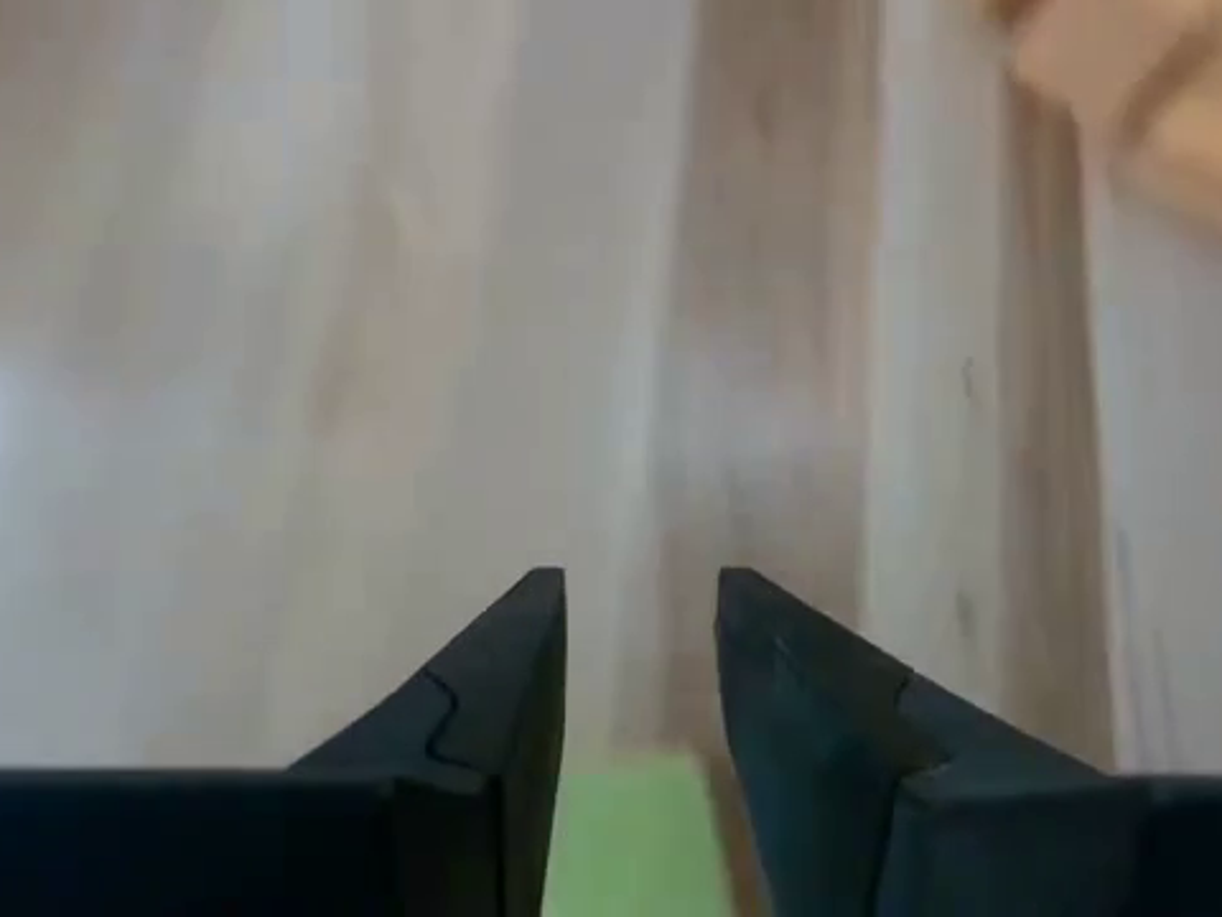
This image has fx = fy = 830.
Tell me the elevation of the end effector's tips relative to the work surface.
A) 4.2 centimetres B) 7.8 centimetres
A
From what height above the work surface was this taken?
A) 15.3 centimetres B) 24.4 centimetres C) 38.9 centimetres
A
